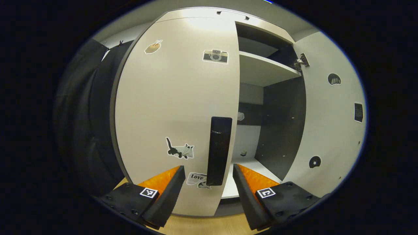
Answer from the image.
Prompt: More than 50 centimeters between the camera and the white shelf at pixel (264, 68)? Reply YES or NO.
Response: NO

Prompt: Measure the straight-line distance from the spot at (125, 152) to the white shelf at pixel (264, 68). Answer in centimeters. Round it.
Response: about 46 centimeters

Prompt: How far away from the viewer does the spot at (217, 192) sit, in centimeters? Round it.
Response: about 20 centimeters

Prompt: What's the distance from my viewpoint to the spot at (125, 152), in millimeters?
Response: about 174 millimeters

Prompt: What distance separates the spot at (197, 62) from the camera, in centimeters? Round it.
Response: about 17 centimeters

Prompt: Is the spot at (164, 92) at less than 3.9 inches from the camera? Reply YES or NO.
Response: NO

